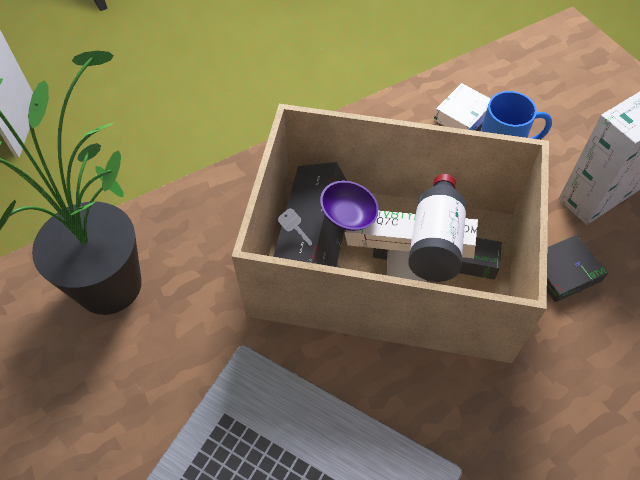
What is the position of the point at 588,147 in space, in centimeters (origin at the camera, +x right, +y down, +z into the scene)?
(38.5, -13.3, 94.3)

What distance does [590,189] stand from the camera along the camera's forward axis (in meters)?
0.983

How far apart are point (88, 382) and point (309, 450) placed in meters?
0.319

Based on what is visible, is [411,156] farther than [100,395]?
Yes

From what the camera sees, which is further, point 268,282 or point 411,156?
point 411,156

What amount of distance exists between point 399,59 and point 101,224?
1877mm

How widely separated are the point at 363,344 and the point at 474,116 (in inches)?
17.74

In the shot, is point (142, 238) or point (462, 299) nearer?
point (462, 299)

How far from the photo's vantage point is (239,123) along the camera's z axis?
2371 millimetres

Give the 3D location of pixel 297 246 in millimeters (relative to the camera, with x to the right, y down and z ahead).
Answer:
(-31, 9, 919)

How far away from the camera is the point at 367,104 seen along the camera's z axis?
3.847ft

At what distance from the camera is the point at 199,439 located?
848 millimetres

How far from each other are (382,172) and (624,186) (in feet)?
1.197

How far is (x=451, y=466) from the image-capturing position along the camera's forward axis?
2.711ft

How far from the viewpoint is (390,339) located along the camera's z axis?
0.923 metres

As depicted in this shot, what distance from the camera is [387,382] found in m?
0.898

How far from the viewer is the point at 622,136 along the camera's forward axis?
0.879 meters
